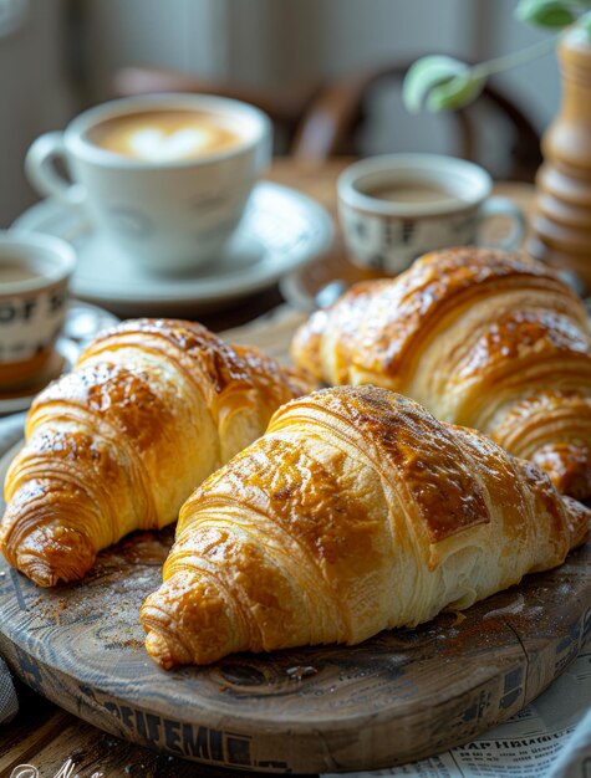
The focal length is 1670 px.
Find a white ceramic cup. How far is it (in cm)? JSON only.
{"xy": [157, 189], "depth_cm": 77.6}
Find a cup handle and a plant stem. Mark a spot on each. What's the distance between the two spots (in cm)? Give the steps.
Cup handle: pixel (49, 172), depth ≈ 82.8 cm
Plant stem: pixel (514, 59), depth ≈ 77.6 cm
Gap in the image plane ≈ 22.9 cm
Depth gap = 82.8 − 77.6 = 5.2 cm
Total distance = √(gap in the image plane² + depth gap²) = √(22.9² + 5.2²) = 23.5 cm
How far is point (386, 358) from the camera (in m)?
0.622
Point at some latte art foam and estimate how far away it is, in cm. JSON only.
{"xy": [163, 136], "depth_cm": 81.9}
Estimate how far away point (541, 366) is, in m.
0.615
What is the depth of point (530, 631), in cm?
54.9
